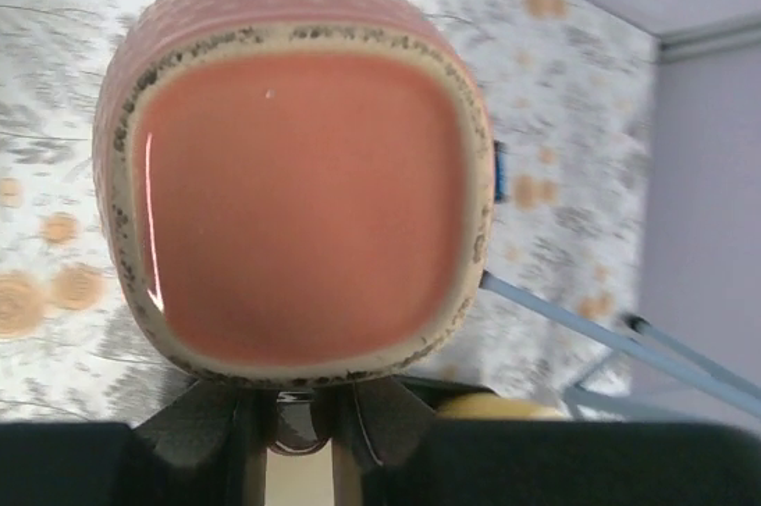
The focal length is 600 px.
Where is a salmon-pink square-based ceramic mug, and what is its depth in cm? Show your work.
Position in the image: (295, 156)
Edges: (95, 170), (493, 170)
Span in pixels = 493 - 95 = 398 px
Actual span ≈ 5.2 cm
Distance from the camera = focal length * actual span / span in pixels = 600 * 5.2 / 398 = 7.8 cm
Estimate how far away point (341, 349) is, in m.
0.09
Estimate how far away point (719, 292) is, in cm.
74.6
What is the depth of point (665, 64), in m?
0.81
